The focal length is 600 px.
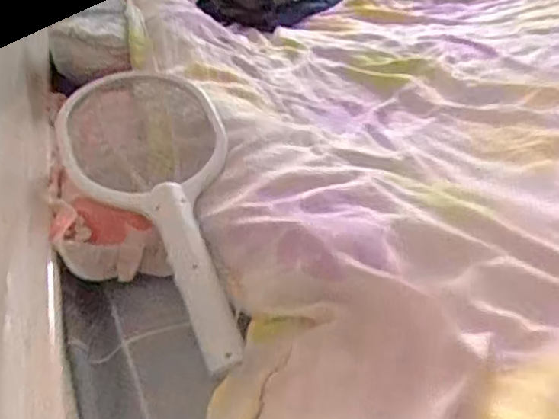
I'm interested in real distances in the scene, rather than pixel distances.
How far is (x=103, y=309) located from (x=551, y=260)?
456 mm

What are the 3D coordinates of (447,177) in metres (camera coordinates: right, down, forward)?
(0.219, -0.042, 0.780)

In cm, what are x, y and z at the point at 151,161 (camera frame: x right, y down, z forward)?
(-13.8, -5.2, 64.4)

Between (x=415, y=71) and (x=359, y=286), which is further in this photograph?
(x=415, y=71)

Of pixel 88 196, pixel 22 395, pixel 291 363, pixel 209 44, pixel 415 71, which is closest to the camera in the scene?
pixel 22 395

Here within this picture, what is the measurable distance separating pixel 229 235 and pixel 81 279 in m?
0.148

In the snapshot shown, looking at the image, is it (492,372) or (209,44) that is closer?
(492,372)

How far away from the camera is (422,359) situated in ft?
1.576

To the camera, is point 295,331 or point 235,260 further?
point 235,260

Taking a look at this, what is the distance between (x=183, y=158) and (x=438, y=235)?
288 millimetres

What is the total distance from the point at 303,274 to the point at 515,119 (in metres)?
0.564

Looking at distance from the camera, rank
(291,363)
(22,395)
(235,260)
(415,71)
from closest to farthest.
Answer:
1. (22,395)
2. (291,363)
3. (235,260)
4. (415,71)

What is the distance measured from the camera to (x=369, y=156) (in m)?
0.776

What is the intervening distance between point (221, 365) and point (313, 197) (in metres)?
0.205

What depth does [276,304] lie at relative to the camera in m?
0.522

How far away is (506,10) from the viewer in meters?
1.518

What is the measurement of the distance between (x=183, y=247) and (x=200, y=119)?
19.0 centimetres

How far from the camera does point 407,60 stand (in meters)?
1.128

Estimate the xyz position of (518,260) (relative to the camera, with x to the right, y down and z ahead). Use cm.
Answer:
(24.7, 5.3, 61.6)

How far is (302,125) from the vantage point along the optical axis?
2.787 ft

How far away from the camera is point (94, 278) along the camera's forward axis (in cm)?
57.6

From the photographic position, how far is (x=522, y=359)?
0.518 meters

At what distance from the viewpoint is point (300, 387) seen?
1.556ft
